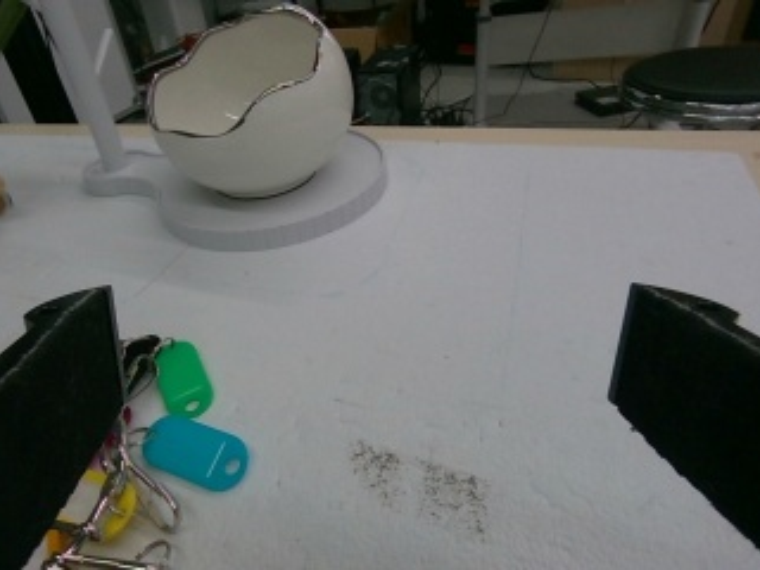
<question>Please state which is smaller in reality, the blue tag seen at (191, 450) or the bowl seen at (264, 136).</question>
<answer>the blue tag</answer>
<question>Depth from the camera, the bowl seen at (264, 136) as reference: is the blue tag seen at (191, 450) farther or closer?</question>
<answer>closer</answer>
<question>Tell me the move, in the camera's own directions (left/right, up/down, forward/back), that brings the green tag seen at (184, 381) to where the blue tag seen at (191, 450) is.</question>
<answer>right by 10 millimetres, down by 21 millimetres and back by 31 millimetres</answer>
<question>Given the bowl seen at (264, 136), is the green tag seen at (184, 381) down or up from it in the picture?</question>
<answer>down</answer>
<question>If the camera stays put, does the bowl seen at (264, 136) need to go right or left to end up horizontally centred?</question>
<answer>right</answer>
